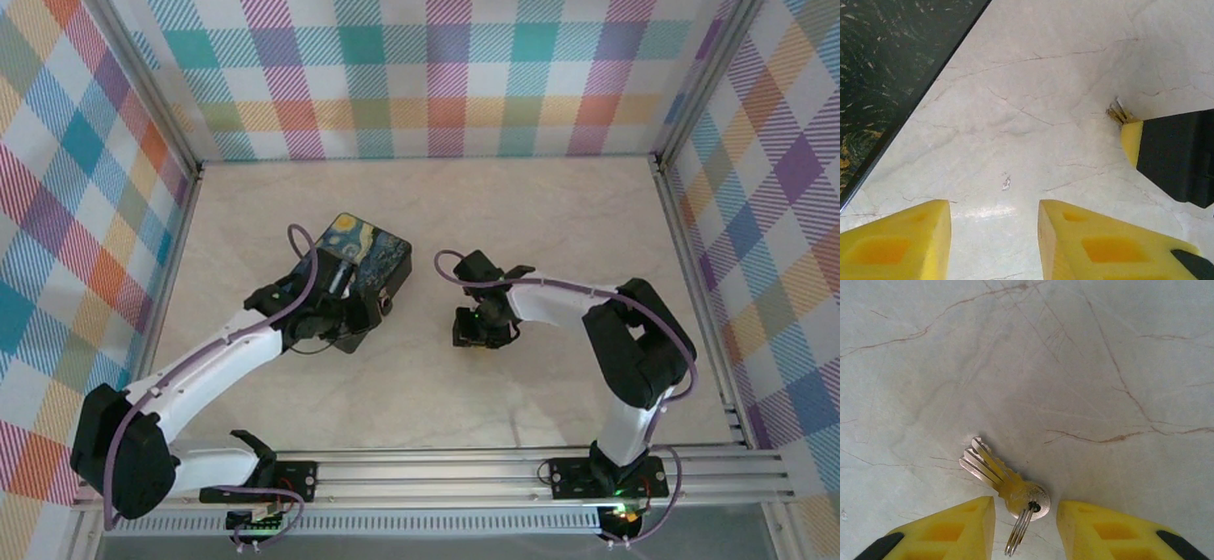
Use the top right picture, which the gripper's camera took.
With respect to the gripper tips, the lateral displacement of the keys @ 1117,111 is 10.2 centimetres right.
Measured along the approach axis, the fingertips are short of the keys @ 1117,111 by 16.9 centimetres.
